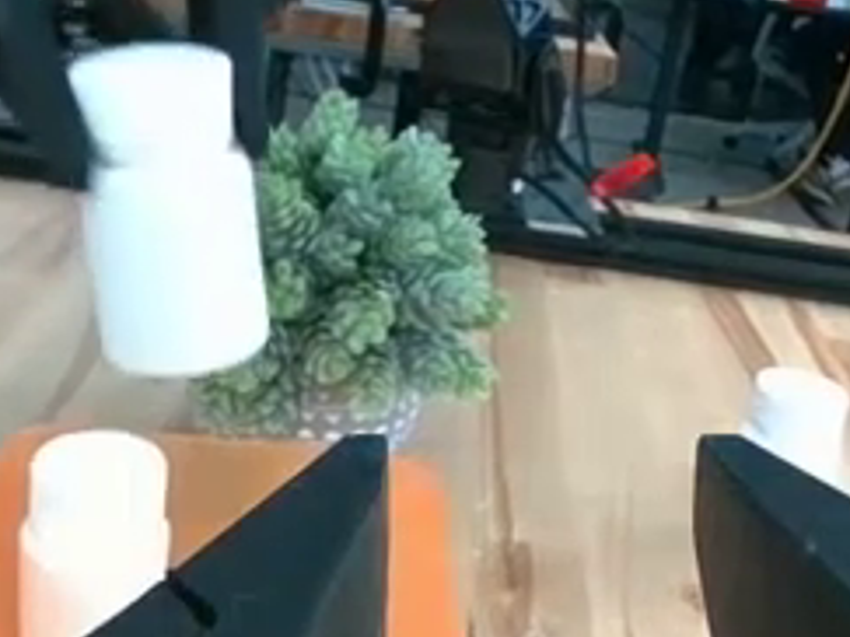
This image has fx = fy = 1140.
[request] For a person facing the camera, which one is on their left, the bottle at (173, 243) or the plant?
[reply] The plant
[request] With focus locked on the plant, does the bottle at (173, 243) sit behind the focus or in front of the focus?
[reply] In front of the focus
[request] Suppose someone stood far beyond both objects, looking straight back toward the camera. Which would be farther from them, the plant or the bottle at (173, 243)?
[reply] The bottle
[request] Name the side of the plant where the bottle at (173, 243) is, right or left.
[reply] Left
